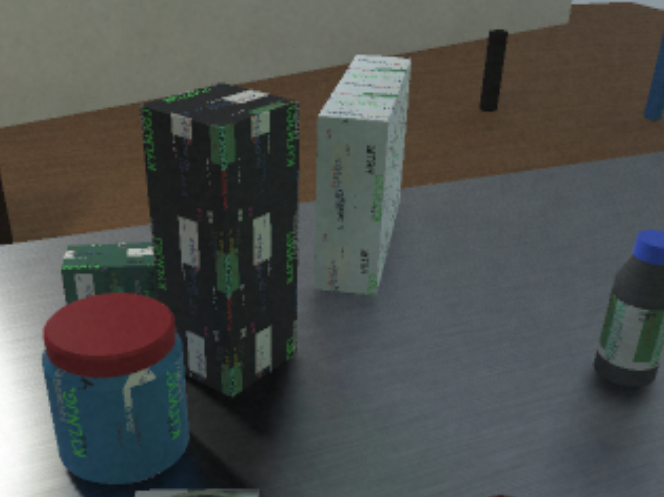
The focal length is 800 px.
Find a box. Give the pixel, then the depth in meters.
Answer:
[226, 228], 0.507 meters

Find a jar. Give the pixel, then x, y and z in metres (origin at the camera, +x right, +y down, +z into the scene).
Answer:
(116, 388), at (-0.121, 0.078, 0.442)

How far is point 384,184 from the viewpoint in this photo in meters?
0.664

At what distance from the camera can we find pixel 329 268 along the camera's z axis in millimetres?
701

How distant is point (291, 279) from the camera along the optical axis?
58.2 centimetres

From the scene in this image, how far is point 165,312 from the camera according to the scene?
1.577 feet

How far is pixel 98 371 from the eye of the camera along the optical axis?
1.438 ft

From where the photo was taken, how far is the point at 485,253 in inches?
31.12

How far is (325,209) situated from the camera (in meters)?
0.678

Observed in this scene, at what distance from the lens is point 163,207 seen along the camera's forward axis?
0.535 meters
